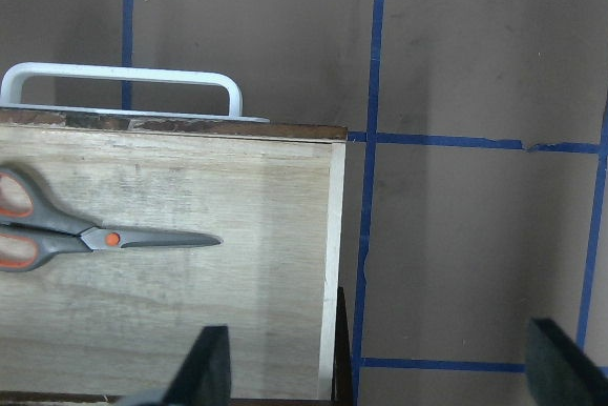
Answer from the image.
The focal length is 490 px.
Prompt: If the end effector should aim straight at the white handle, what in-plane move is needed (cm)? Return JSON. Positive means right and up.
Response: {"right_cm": -23.8, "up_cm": 9.7}

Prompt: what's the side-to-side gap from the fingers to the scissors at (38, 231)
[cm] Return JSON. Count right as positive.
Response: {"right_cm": -24.3}

